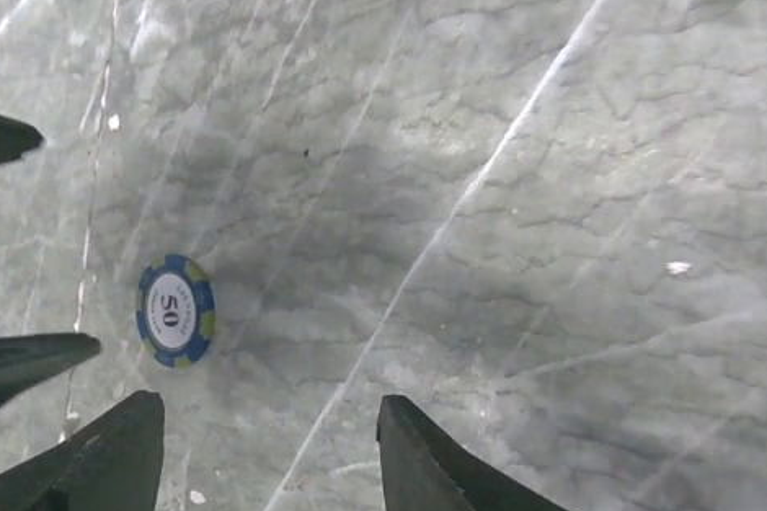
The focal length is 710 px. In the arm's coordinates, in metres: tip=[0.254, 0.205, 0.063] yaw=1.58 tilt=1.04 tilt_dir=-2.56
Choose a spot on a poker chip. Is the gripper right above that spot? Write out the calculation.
Poker chip: at (173, 314)
Where the gripper would land: (412, 379)
Gap right in the image: about -0.096 m
Gap up in the image: about 0.014 m
Image right, in the arm's axes = (cos(yaw), sin(yaw)) = (cos(1.58), sin(1.58)) = (-0.009, 1.000)
Image up, in the arm's axes = (-sin(yaw), cos(yaw)) = (-1.000, -0.009)
Move = gap right * image right + gap up * image up = -0.096 * (-0.009, 1.000) + 0.014 * (-1.000, -0.009) = (-0.013, -0.096) m
Goal = tip + move = (0.254, 0.205) + (-0.013, -0.096) = (0.241, 0.109) m
Length of the move = sqrt((-0.013)^2 + (-0.096)^2) = 0.097 m
Lined up (within 0.02 m)? 0.097 >= 0.02, so no
